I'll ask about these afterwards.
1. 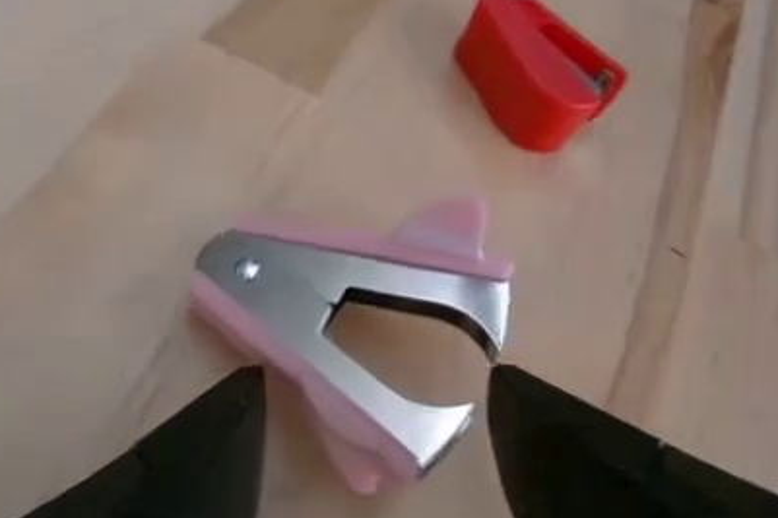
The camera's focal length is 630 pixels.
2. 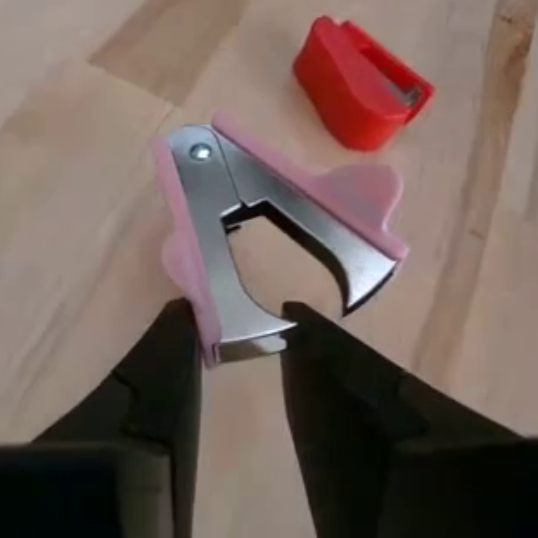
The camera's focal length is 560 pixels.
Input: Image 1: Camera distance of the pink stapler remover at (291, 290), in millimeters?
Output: About 110 millimetres.
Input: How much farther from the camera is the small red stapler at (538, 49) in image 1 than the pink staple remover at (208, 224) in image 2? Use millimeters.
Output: 34 millimetres.
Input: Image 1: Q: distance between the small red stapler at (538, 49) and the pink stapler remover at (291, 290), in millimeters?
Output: About 82 millimetres.
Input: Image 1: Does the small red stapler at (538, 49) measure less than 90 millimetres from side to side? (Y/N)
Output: Y.
